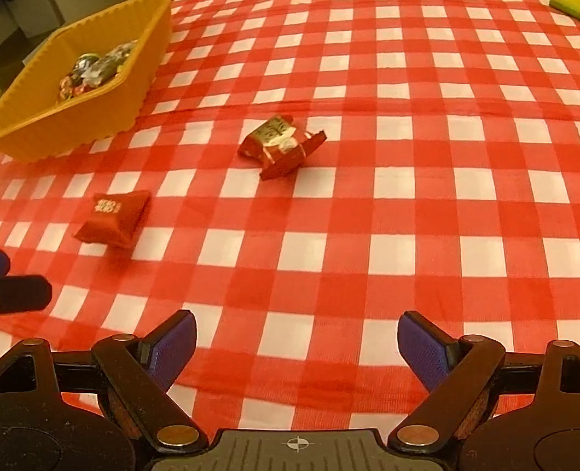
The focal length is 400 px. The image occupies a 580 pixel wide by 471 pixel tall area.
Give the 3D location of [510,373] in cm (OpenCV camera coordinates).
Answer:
(5.1, 3.3, 8.2)

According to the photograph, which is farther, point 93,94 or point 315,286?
point 93,94

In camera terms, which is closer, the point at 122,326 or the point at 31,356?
the point at 31,356

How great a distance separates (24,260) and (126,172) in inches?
4.89

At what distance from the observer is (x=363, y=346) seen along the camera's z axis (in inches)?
8.39

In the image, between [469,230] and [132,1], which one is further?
[132,1]

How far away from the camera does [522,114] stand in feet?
0.938

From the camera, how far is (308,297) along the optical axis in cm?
23.8

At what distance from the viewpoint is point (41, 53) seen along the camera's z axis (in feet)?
1.501

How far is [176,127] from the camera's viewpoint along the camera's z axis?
0.358m

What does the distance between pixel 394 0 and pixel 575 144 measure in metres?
0.299

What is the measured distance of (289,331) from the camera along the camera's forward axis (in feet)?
0.746

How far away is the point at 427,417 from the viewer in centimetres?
6.3

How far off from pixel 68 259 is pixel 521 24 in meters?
0.521

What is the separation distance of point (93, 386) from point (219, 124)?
0.961 feet

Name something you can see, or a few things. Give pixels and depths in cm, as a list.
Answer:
- orange basket (79, 120): 34.9 cm

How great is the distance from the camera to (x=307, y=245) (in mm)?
260

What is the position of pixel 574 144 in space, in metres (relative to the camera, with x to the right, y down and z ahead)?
(0.221, -0.069, 0.258)
